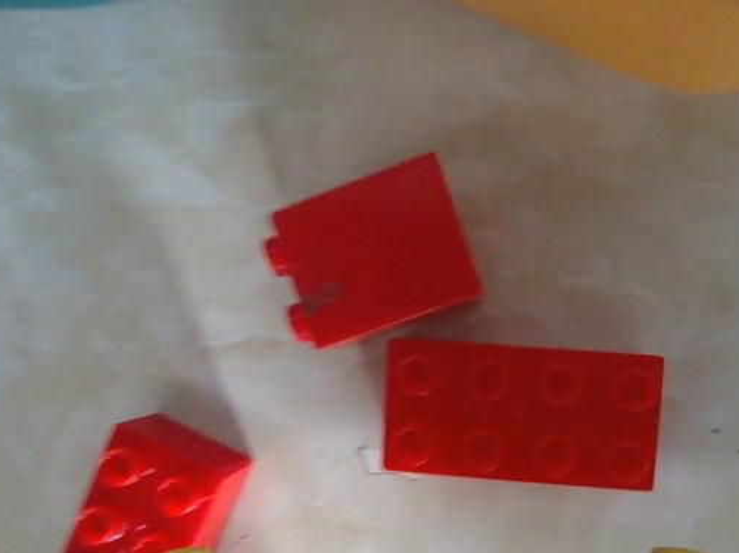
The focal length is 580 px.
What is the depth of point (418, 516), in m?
0.156
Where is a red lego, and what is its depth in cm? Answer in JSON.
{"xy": [374, 253], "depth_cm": 12.2}
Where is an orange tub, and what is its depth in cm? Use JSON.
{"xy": [685, 44], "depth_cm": 11.3}
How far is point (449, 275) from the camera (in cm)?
12.1
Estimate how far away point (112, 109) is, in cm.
15.8
